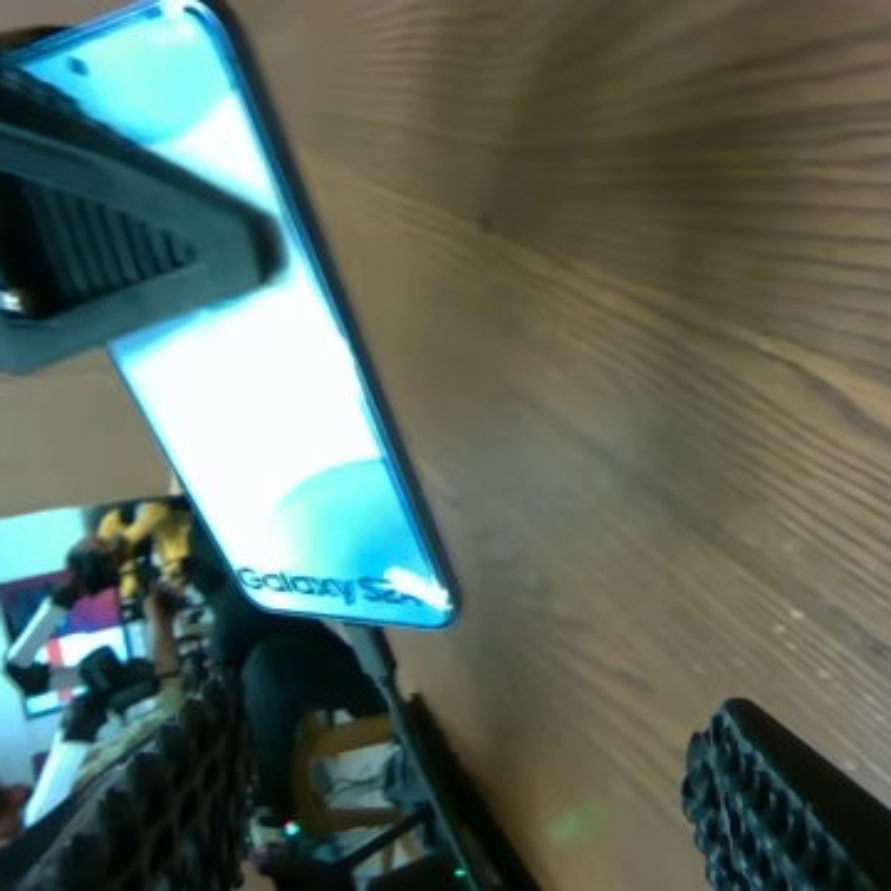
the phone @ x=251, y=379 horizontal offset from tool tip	left: 0.058 meters
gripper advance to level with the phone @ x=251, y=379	0.106 meters
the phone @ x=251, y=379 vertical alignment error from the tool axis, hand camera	up: 0.006 meters
